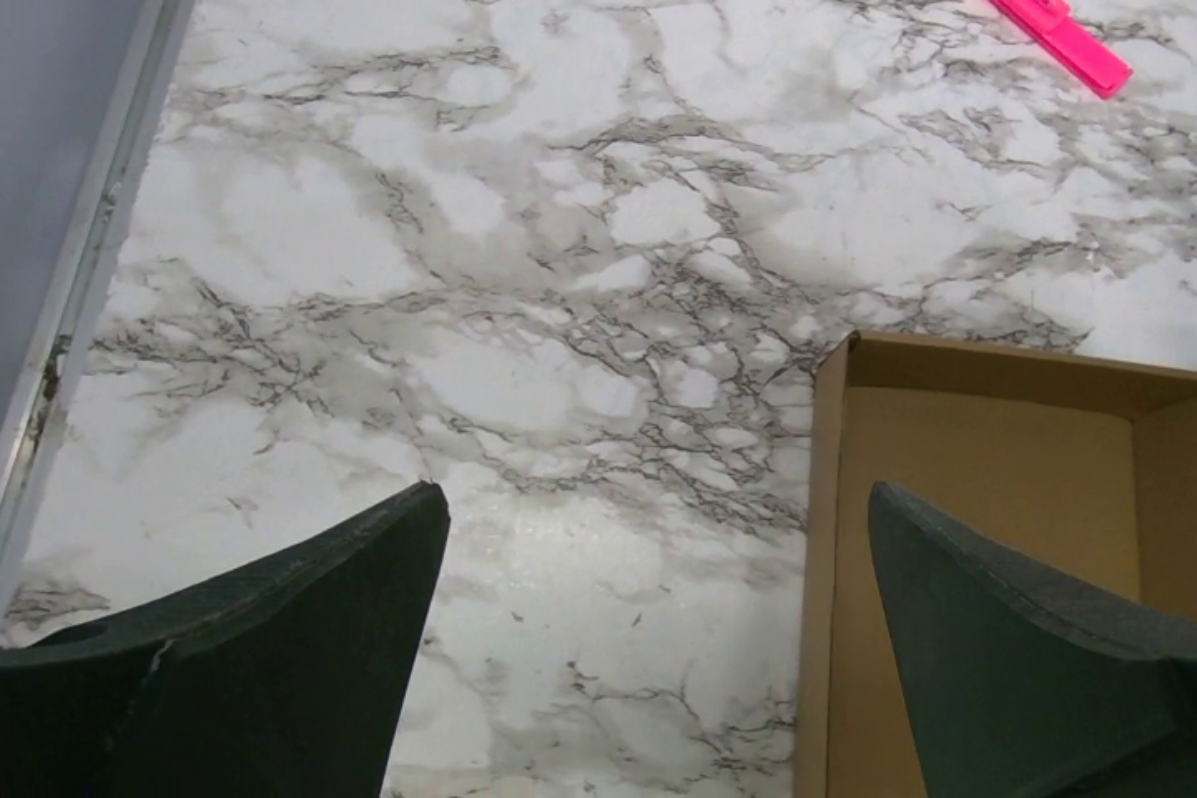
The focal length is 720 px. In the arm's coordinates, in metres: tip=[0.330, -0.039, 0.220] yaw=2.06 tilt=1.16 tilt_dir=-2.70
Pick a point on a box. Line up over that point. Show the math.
Box: at (1189, 489)
Where the gripper would land: (623, 565)
Error right in the picture: about 0.272 m
Error up in the picture: about 0.033 m
Picture right, in the arm's axes = (cos(yaw), sin(yaw)) = (cos(2.06), sin(2.06)) = (-0.470, 0.883)
Picture up, in the arm's axes = (-sin(yaw), cos(yaw)) = (-0.883, -0.470)
Move = error right * picture right + error up * picture up = 0.272 * (-0.470, 0.883) + 0.033 * (-0.883, -0.470) = (-0.157, 0.225) m
Target = tip + move = (0.330, -0.039) + (-0.157, 0.225) = (0.173, 0.186) m
Length of the move = sqrt((-0.157)^2 + 0.225^2) = 0.274 m
Lined up already (within 0.02 m)? 0.274 >= 0.02, so no
